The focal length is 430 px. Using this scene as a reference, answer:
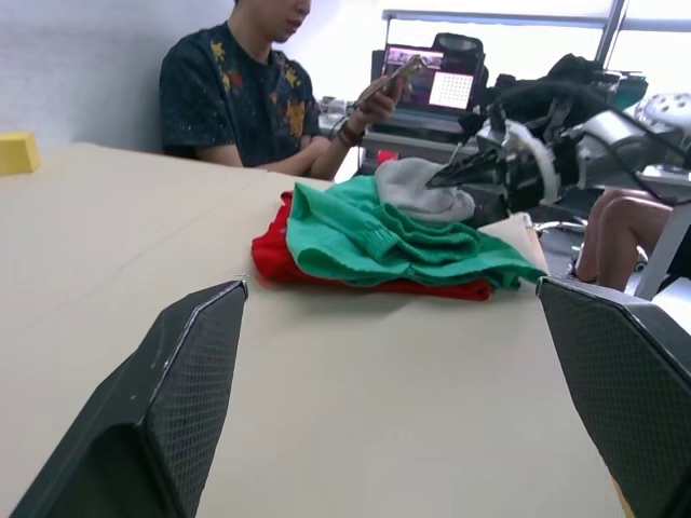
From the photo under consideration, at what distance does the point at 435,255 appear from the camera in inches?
16.02

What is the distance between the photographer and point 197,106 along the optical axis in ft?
2.874

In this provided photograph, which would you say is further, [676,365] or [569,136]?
[569,136]

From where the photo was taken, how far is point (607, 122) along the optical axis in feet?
1.183

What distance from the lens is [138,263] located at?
1.277 ft

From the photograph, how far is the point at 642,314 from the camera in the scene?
71 millimetres

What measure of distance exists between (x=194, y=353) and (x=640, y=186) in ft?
1.341

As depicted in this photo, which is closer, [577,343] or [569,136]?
[577,343]

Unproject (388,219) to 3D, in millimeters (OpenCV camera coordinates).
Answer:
(42, -38, 424)

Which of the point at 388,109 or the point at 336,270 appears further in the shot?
the point at 388,109

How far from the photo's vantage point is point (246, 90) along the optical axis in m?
0.922

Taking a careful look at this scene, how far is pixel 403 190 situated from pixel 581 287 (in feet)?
1.263

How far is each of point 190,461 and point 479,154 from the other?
0.394 m

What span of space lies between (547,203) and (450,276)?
0.119 meters

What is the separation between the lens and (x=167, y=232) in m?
0.458

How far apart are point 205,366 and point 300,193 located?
375mm

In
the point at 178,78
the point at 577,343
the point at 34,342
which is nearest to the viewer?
the point at 577,343

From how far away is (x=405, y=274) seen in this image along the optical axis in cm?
36.8

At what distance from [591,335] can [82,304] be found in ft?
1.141

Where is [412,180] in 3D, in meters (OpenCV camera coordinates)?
(0.074, -0.084, 0.465)

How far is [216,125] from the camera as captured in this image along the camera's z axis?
2.948ft

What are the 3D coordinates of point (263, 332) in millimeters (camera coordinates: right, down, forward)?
(-59, 55, 310)

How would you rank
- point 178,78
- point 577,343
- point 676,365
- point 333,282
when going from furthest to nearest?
point 178,78 > point 333,282 > point 577,343 > point 676,365
